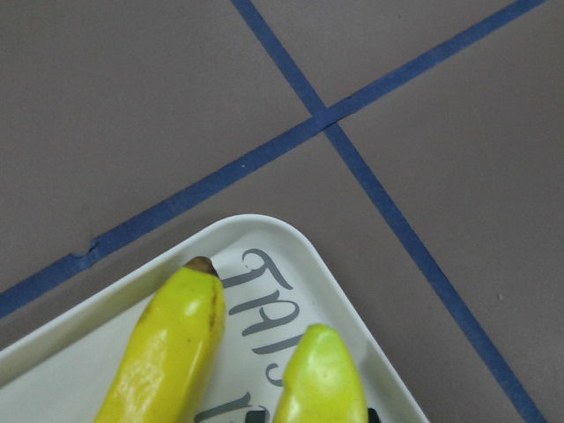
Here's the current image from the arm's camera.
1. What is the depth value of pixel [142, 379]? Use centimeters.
It's 14.4 cm away.
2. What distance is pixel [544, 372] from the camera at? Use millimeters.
Pixel [544, 372] sits about 204 mm away.
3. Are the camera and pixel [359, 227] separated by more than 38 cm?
No
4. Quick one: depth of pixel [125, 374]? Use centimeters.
It's about 14.5 cm away.
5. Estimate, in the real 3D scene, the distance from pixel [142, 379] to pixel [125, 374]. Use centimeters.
~0.7 cm
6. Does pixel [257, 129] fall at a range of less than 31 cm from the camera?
Yes
